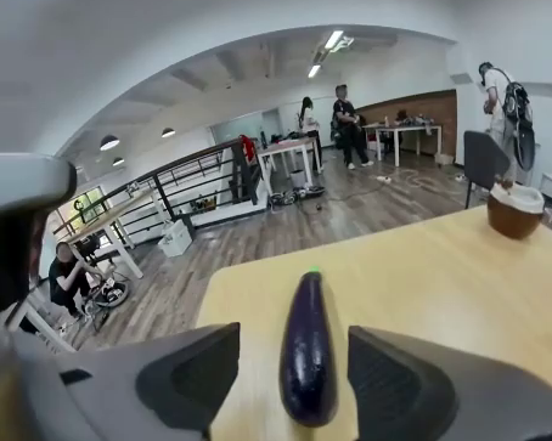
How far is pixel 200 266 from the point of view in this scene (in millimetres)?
1771

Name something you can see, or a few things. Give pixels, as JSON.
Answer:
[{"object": "eggplant", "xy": [309, 343]}, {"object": "railing", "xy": [174, 184]}]

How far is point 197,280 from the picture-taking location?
1587mm

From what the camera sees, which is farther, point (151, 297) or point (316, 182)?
point (316, 182)

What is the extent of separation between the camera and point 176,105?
5.678 m

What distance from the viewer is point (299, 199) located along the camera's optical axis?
2648mm

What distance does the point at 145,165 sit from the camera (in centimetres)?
641.5

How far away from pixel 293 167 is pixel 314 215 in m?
3.025

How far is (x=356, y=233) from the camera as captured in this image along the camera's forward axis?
155.4 cm

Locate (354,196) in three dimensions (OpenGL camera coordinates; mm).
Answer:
(1043, 337, -2316)

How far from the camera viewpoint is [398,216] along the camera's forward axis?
1.612 metres

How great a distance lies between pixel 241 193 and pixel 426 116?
429.2 cm

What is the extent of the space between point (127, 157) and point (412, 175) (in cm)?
920.4

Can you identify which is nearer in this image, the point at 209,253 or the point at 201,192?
the point at 209,253

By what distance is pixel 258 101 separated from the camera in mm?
5861

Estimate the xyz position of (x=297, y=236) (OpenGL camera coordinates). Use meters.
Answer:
(0.209, -0.155, -1.786)

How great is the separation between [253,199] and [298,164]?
110.82 inches

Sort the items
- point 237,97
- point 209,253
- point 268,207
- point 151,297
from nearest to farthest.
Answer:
point 151,297 → point 209,253 → point 268,207 → point 237,97
